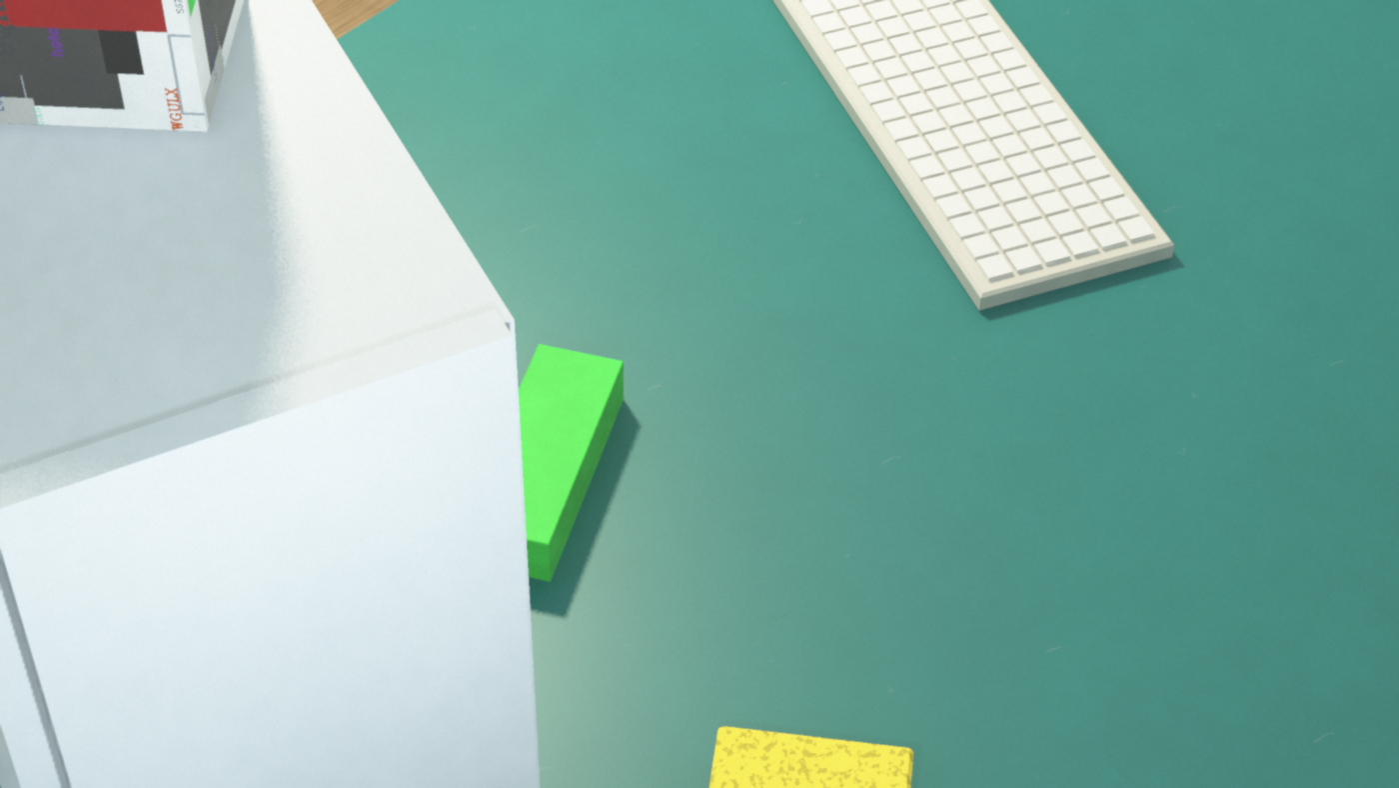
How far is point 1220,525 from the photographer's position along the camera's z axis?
4.442 ft

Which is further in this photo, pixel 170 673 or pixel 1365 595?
pixel 1365 595

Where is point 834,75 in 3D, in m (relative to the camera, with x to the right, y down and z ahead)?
(0.087, -0.205, 1.593)

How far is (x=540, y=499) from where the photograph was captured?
4.322 ft

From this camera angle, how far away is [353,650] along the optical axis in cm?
80.7

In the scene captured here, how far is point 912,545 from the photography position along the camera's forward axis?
4.399 ft

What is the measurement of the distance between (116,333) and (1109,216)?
879mm

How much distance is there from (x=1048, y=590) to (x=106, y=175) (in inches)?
26.61

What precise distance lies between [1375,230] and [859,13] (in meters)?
0.362

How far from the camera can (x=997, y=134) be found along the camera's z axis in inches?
61.01

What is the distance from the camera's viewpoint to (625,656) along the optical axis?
1286 millimetres

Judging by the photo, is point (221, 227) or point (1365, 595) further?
point (1365, 595)

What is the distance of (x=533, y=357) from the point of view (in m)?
1.390

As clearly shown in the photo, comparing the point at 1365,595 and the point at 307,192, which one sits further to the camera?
the point at 1365,595

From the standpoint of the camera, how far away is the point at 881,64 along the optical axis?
62.81 inches

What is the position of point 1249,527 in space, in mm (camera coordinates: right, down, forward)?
(302, 73, 1353)

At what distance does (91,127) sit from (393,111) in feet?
2.575

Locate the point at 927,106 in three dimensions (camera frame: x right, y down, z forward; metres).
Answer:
(0.145, -0.182, 1.567)

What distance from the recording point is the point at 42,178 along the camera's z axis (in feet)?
2.577

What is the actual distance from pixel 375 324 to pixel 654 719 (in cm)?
55.4

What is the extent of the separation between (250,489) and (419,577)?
84 millimetres
